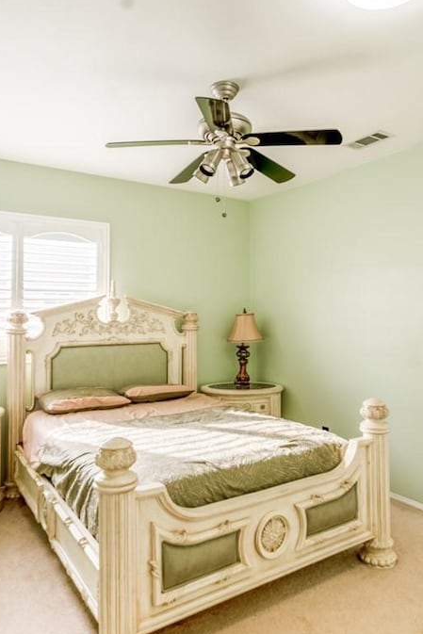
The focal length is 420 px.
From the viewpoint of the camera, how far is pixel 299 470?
2178 mm

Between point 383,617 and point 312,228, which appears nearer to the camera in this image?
point 383,617

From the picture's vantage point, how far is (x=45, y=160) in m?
3.64

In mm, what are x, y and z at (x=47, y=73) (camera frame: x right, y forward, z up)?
(-894, 2346, 1328)

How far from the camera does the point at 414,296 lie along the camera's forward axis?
3340 mm

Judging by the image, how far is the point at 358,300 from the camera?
379 centimetres

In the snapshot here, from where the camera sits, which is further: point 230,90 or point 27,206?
point 27,206

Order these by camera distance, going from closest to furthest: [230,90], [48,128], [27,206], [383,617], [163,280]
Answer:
1. [383,617]
2. [230,90]
3. [48,128]
4. [27,206]
5. [163,280]

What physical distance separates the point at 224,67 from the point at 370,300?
2256 millimetres

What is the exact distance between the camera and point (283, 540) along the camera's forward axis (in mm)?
2085

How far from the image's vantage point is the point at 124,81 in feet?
7.94

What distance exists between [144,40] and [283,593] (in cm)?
288

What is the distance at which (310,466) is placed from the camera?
2225mm

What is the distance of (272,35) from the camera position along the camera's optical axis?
2021 millimetres

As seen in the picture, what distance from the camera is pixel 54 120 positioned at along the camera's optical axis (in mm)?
2897

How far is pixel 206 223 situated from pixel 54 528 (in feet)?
10.9

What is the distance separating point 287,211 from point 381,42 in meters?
2.45

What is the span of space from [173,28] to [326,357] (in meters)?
3.01

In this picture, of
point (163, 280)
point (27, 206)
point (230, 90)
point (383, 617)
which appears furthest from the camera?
point (163, 280)

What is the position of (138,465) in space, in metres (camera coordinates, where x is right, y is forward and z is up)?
(-0.36, 2.05, -0.73)

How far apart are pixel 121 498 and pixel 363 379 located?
272cm

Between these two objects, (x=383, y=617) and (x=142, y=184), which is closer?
(x=383, y=617)

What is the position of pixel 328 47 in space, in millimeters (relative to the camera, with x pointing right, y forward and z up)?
(576, 2117, 1323)
